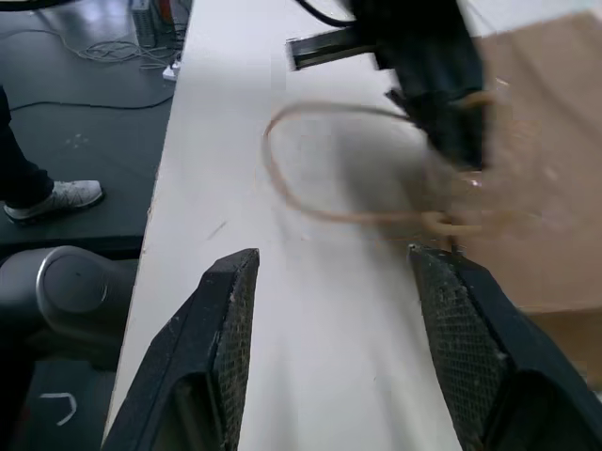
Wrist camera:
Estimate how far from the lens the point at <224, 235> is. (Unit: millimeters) approx. 234 millimeters
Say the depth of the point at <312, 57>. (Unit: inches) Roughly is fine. approx. 7 inches
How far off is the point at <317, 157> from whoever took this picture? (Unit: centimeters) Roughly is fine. approx. 28 centimeters
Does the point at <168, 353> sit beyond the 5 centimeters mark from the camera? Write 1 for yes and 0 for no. 1
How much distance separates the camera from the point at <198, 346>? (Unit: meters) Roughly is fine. approx. 0.06 meters
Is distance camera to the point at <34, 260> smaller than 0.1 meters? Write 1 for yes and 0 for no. 0
